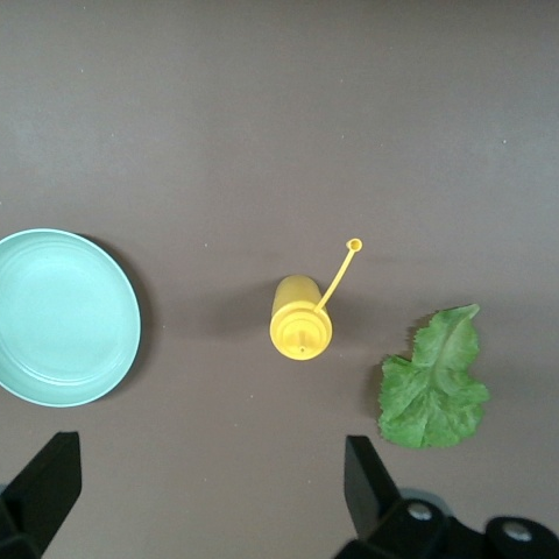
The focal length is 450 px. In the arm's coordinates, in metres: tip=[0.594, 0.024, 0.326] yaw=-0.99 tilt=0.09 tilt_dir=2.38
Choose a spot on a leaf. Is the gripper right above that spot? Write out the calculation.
Leaf: pixel (431, 398)
Going straight down, the gripper lands at: (259, 295)
Gap right in the picture: about 0.185 m
Gap up in the picture: about -0.110 m
Picture right, in the arm's axes = (cos(yaw), sin(yaw)) = (cos(-0.99), sin(-0.99)) = (0.549, -0.836)
Picture up, in the arm's axes = (-sin(yaw), cos(yaw)) = (0.836, 0.549)
Move = gap right * picture right + gap up * picture up = 0.185 * (0.549, -0.836) + (-0.110) * (0.836, 0.549) = (0.010, -0.215) m
New position = tip + move = (0.594, 0.024) + (0.010, -0.215) = (0.604, -0.191) m
Distance to move = sqrt(0.010^2 + (-0.215)^2) = 0.215 m
Lined up (within 0.02 m)? 0.215 >= 0.02, so no
